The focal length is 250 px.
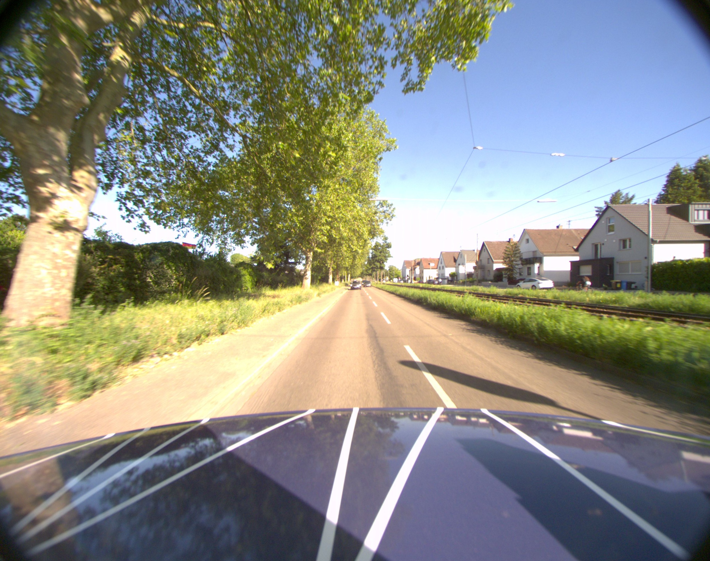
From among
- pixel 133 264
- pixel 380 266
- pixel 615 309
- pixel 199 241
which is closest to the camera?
pixel 133 264

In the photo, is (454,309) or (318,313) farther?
(318,313)

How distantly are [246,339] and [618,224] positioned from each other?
41.1 meters

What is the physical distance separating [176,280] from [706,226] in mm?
48213

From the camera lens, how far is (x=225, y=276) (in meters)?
19.1

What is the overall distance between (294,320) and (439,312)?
262 inches

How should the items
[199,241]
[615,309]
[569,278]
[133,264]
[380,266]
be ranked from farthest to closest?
[380,266] → [569,278] → [199,241] → [615,309] → [133,264]

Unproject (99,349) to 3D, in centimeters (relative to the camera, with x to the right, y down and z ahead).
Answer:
(-391, 101, 379)

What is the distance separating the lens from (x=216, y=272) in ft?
57.6

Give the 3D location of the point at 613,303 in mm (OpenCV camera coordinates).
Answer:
(13351, 1050, 12961)

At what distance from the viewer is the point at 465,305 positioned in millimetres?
9184

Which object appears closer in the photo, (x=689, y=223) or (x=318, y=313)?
(x=318, y=313)

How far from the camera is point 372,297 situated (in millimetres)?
23350

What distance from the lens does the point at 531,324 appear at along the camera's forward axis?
20.1 ft

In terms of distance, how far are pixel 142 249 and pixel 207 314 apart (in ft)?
28.6

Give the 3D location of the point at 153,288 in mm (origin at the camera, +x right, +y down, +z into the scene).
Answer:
(-10075, 268, 12390)

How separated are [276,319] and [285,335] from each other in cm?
307

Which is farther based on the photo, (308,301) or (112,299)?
(308,301)

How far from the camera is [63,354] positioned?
3.49m

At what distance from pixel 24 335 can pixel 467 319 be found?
1035 centimetres

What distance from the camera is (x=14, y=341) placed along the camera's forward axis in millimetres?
3322

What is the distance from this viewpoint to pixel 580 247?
1336 inches

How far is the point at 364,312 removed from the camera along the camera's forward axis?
1258 centimetres
